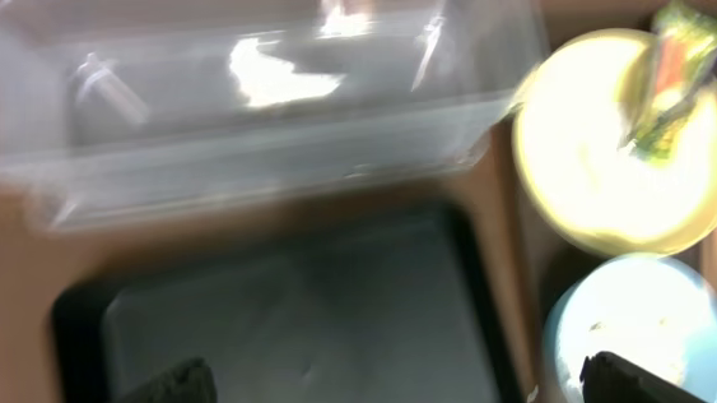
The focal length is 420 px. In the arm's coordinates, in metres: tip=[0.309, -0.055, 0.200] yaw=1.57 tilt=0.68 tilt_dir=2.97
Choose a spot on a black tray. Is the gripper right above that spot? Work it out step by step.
Black tray: pixel (339, 324)
Spot straight below the gripper: (355, 337)
Offset right in the picture ≈ -0.012 m
Offset up in the picture ≈ 0.009 m
Picture right, in the arm's axes = (cos(yaw), sin(yaw)) = (cos(1.57), sin(1.57)) = (0.001, 1.000)
Picture up, in the arm's axes = (-sin(yaw), cos(yaw)) = (-1.000, 0.001)
Move = offset right × picture right + offset up × picture up = -0.012 × (0.001, 1.000) + 0.009 × (-1.000, 0.001) = (-0.009, -0.012) m
Goal = tip + move = (0.309, -0.055) + (-0.009, -0.012) = (0.300, -0.067) m
Distance to move = √((-0.009)² + (-0.012)²) = 0.015 m
Lined up (within 0.02 m)? 0.015 < 0.02, so yes
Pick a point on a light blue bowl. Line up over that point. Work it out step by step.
Light blue bowl: pixel (639, 281)
Spot straight below the gripper: (355, 337)
Offset right in the picture ≈ 0.201 m
Offset up in the picture ≈ 0.040 m
Picture right, in the arm's axes = (cos(yaw), sin(yaw)) = (cos(1.57), sin(1.57)) = (0.001, 1.000)
Picture up, in the arm's axes = (-sin(yaw), cos(yaw)) = (-1.000, 0.001)
Move = offset right × picture right + offset up × picture up = 0.201 × (0.001, 1.000) + 0.040 × (-1.000, 0.001) = (-0.040, 0.201) m
Goal = tip + move = (0.309, -0.055) + (-0.040, 0.201) = (0.269, 0.146) m
Distance to move = √((-0.040)² + 0.201²) = 0.205 m
Lined up already (within 0.02 m)? 0.205 ≥ 0.02, so no
